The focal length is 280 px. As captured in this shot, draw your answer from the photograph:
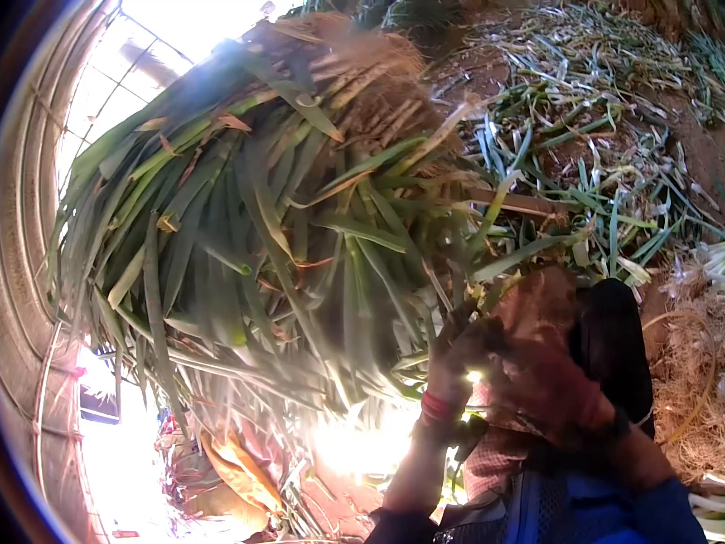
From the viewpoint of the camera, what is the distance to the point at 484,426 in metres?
0.298

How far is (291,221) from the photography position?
1.735 ft

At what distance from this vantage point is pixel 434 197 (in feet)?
2.152

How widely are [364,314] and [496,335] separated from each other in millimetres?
239

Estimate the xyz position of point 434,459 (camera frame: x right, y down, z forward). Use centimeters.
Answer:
(8.6, 25.0, 29.9)

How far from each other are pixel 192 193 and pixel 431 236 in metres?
0.532

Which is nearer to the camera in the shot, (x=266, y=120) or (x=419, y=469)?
(x=419, y=469)

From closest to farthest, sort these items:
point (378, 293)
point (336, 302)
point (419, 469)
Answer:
point (419, 469) → point (378, 293) → point (336, 302)

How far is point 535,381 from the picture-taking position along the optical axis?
25.3cm

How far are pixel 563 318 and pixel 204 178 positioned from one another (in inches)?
26.95

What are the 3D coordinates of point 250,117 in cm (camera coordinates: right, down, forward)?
(-25.4, -32.6, 49.7)

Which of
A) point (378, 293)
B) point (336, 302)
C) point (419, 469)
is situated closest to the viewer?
point (419, 469)

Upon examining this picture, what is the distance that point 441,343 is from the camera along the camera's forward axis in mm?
319

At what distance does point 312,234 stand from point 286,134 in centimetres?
20.3

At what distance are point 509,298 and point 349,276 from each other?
1.132 feet

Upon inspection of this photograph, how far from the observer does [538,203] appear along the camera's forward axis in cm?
56.0

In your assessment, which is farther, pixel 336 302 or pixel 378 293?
pixel 336 302

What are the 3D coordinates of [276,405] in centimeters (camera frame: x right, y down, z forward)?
(-21.3, 30.9, 57.9)

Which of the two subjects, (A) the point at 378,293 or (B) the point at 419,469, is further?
(A) the point at 378,293

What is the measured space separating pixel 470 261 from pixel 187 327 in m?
0.611

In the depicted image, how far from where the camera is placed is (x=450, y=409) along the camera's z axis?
0.973 feet

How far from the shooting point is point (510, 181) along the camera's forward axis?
62.7cm

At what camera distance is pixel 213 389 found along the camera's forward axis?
0.503 metres
